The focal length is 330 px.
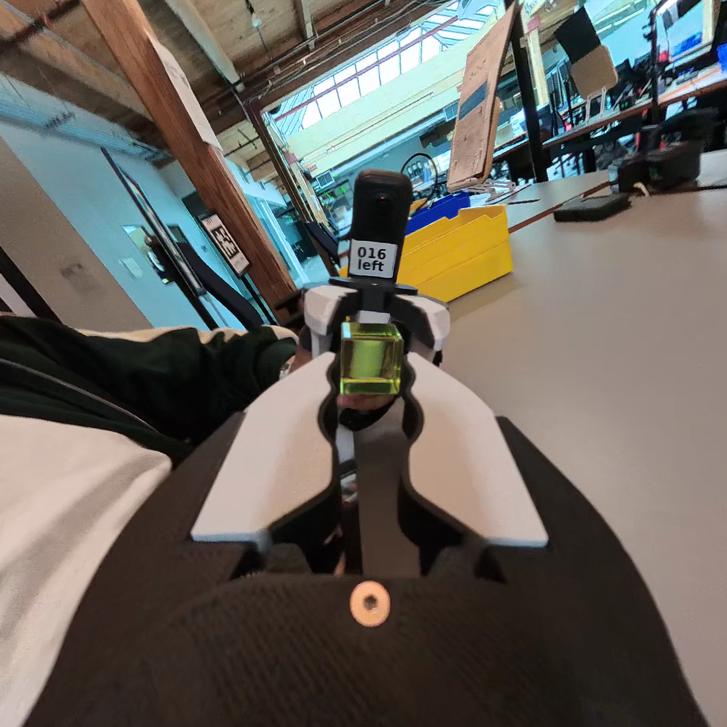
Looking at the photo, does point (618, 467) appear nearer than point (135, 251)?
Yes

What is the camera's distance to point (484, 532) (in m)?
0.06

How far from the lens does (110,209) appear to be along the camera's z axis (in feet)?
13.26

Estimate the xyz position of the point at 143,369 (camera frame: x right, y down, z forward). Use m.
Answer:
(-0.257, 0.008, 0.396)

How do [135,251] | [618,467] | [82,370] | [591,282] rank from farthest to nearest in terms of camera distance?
[135,251], [591,282], [82,370], [618,467]

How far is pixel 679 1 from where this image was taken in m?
1.47

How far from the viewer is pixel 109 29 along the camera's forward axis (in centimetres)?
148.3

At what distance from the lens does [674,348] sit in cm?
25.1

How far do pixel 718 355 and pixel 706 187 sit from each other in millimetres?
451

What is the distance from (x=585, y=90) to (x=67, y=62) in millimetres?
4489

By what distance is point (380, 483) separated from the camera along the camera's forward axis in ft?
0.88

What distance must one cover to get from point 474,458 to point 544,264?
0.53m

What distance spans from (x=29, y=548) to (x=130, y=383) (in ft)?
0.72

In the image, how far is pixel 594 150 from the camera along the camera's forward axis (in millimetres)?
2902

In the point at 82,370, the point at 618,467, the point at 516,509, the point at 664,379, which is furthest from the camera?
the point at 82,370

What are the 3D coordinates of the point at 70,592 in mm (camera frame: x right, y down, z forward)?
(-167, 131, 189)

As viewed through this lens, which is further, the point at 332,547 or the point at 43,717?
the point at 332,547

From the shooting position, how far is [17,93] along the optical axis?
3243 millimetres

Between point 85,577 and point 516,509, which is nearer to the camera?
point 516,509

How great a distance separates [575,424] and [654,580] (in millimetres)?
108

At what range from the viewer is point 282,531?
0.06 meters

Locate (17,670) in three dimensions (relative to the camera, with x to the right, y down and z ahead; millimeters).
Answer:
(-168, 150, 160)

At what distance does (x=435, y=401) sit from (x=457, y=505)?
0.121 ft
